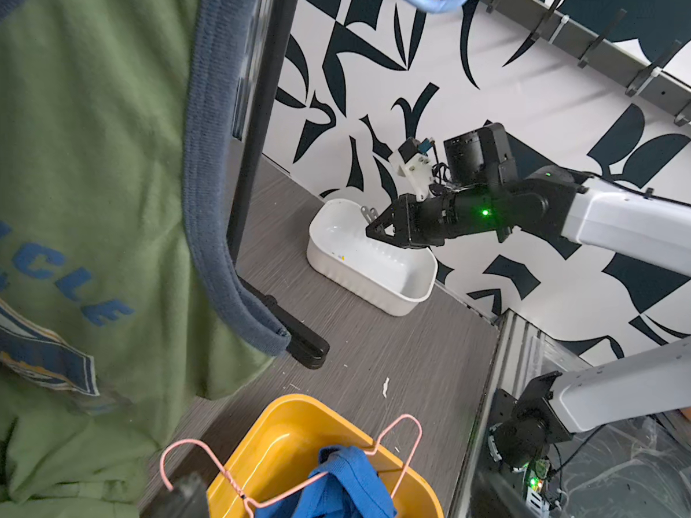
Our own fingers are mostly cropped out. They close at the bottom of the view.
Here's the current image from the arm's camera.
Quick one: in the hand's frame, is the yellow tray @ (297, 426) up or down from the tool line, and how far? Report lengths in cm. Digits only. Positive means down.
30.3
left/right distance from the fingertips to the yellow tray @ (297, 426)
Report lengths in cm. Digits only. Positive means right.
-4.7
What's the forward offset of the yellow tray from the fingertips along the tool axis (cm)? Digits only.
31.1
